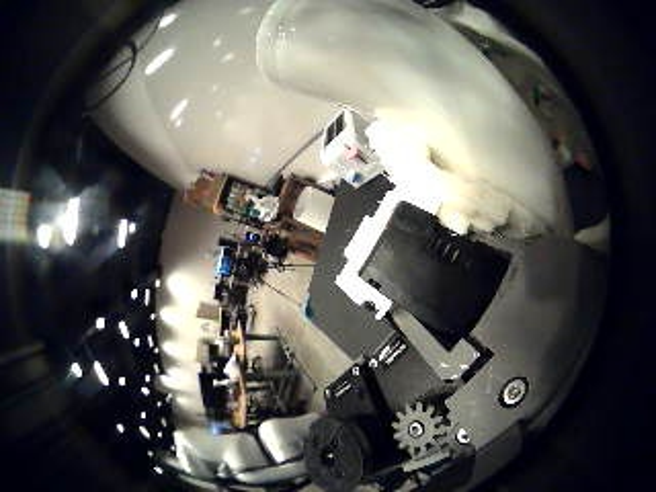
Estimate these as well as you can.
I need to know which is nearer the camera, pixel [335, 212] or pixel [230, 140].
Pixel [335, 212] is closest.

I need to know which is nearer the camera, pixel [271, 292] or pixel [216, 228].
Pixel [271, 292] is closest.

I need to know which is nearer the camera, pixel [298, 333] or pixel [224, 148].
Pixel [224, 148] is closest.

